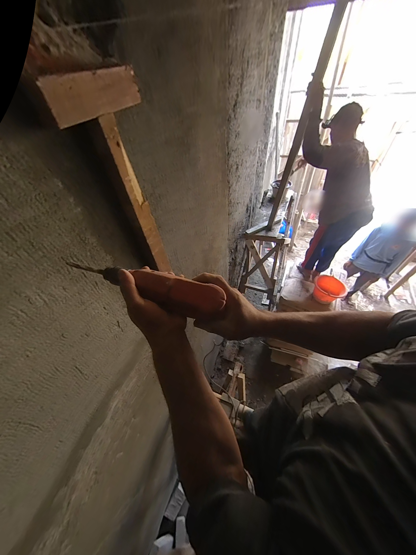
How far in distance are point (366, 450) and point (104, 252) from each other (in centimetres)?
53.6

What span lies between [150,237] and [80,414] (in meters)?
0.529

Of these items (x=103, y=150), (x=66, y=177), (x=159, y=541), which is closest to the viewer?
(x=66, y=177)

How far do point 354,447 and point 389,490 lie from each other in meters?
0.035

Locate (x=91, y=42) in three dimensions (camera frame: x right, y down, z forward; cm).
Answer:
(-21.1, -42.7, 35.0)

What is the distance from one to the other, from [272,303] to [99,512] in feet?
8.126

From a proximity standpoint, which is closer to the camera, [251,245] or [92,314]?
[92,314]

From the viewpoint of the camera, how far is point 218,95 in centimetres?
86.3

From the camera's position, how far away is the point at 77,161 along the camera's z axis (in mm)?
364

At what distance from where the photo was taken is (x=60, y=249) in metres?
0.377

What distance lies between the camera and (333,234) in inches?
67.94

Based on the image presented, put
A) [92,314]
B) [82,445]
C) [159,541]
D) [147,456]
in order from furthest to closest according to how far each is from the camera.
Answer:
[159,541]
[147,456]
[82,445]
[92,314]

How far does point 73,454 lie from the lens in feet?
1.731

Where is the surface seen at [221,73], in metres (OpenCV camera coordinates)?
(0.062, -0.908, 0.860)

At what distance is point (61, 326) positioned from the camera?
416 millimetres

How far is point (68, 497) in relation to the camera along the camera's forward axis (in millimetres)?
556

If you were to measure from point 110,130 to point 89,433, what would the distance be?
0.786 meters

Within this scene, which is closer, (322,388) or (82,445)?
(322,388)

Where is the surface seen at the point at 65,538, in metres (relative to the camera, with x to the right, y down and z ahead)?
(-0.424, 0.778, 0.575)

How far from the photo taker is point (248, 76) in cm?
117.5

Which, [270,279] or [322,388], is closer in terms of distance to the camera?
[322,388]

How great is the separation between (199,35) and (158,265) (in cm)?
74.9

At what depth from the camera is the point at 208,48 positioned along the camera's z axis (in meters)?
0.693
